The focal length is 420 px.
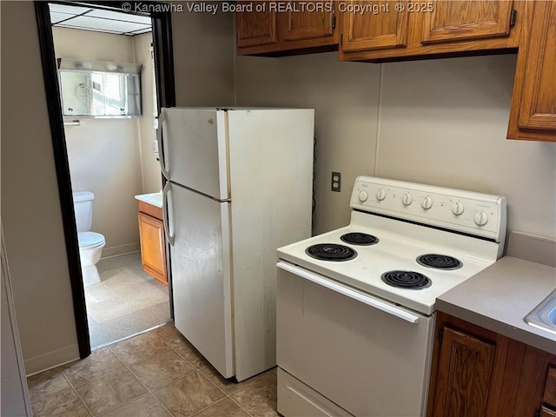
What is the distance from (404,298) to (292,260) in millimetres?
544

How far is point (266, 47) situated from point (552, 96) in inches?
56.3

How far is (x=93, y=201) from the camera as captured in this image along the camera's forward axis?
3979mm

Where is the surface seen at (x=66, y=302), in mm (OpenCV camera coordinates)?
(-1229, 548, 2418)

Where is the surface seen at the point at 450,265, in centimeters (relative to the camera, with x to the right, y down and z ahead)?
(69, 23, 167)

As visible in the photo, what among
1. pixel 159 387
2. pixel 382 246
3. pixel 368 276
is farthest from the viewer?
pixel 159 387

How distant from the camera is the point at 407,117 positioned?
2016 millimetres

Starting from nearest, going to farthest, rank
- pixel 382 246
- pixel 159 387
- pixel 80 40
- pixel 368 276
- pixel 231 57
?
pixel 368 276, pixel 382 246, pixel 159 387, pixel 231 57, pixel 80 40

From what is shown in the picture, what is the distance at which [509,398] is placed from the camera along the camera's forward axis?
127cm

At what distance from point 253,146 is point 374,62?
73 centimetres

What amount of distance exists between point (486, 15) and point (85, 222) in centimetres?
353

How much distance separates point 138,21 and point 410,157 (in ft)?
7.69

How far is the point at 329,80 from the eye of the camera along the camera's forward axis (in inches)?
91.7

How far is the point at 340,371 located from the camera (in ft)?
5.54

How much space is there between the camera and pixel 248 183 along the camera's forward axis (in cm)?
208

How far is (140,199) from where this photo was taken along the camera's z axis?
3.51 meters

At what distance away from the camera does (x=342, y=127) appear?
2312mm

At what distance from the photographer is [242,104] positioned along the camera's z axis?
2.91 meters

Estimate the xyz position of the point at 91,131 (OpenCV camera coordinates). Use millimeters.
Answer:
(-1719, -709, 3840)

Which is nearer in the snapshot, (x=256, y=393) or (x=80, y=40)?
(x=256, y=393)

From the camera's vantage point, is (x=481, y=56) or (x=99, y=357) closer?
(x=481, y=56)

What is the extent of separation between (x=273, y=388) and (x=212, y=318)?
51 centimetres

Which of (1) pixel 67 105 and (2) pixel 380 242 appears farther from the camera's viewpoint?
(1) pixel 67 105
